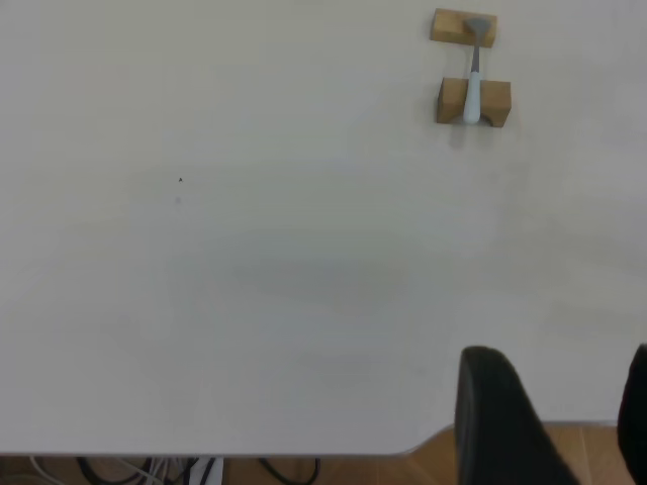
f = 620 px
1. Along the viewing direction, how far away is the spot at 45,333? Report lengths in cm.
48.9cm
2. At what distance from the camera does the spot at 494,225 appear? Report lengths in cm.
52.0cm
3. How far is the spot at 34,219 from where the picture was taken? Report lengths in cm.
53.1cm
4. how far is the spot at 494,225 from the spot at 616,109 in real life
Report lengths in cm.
16.8cm
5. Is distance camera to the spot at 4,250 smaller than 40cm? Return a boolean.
false
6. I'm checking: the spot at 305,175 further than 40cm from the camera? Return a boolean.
true
